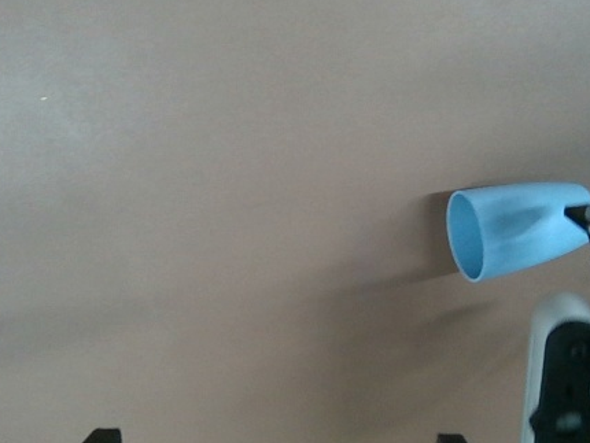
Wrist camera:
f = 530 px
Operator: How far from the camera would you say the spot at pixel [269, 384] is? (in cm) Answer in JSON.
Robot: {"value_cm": 52.4}
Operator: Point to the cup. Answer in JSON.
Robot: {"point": [515, 233]}
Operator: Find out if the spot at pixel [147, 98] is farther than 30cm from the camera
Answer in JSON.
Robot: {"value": true}
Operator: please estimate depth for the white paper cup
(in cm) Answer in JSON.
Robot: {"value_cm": null}
